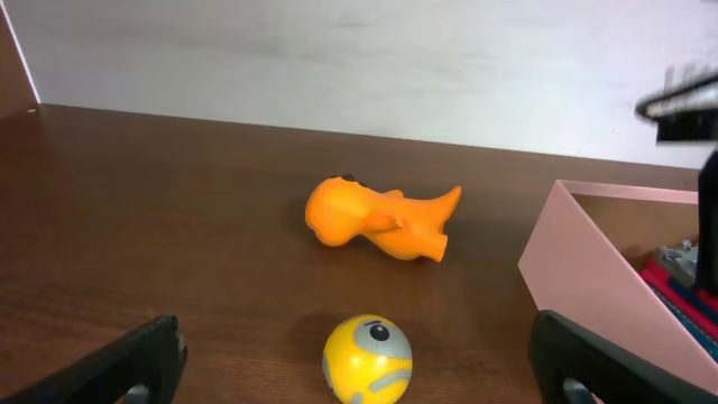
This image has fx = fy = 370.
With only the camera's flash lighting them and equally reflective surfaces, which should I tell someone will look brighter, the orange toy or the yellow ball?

the yellow ball

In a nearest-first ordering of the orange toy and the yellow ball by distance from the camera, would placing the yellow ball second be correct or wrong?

wrong

